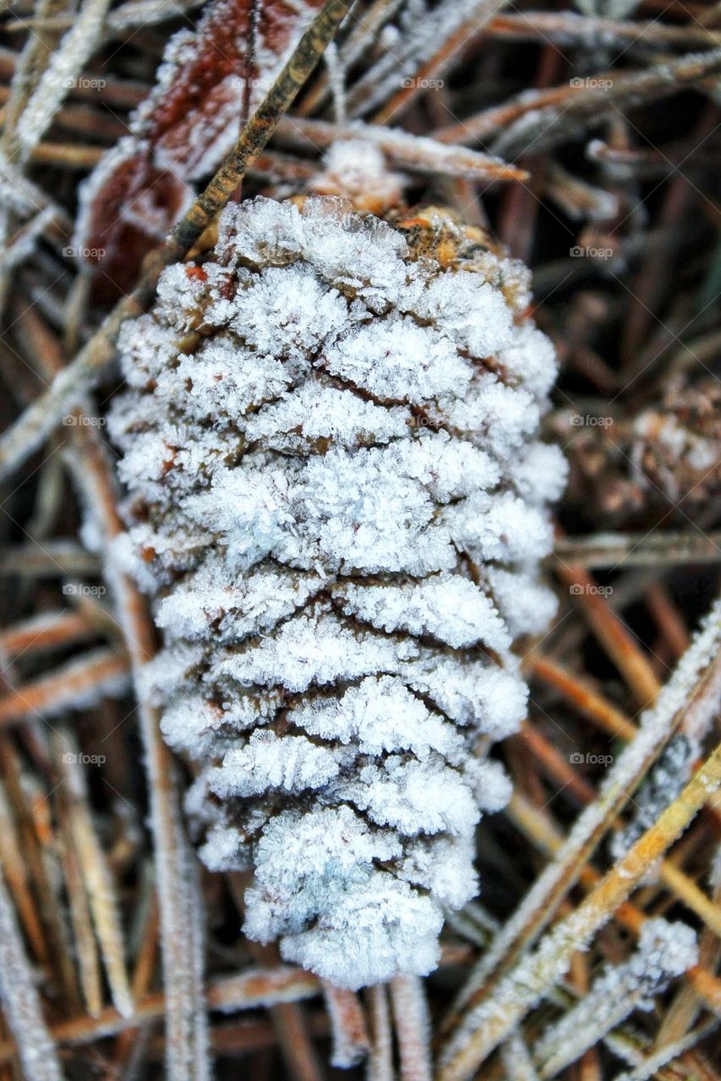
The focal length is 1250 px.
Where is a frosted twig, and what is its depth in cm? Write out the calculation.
Location: (600, 806)
Opposite edges: (467, 1001), (720, 602)
Size in the image = √((720 − 467)² + (1001 − 602)²) = 472 px
Real size ≈ 3.4 cm
Distance from the camera = focal length × real size / size in the image = 1250 × 3.4 / 472 = 9.0 cm
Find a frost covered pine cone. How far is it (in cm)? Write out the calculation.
Location: (338, 559)
Opposite edges: (332, 203), (349, 986)
Size in the image = √((349 − 332)² + (986 − 203)²) = 783 px
Real size ≈ 4.9 cm
Distance from the camera = focal length × real size / size in the image = 1250 × 4.9 / 783 = 7.8 cm
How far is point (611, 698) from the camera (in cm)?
9.7
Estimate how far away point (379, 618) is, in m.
0.077
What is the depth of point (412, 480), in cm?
7.8
